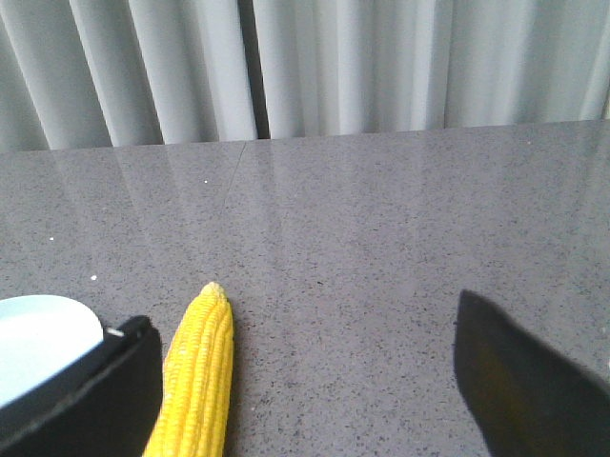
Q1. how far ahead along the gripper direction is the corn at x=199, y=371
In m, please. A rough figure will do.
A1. ~0.16 m

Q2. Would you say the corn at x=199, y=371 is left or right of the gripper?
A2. left

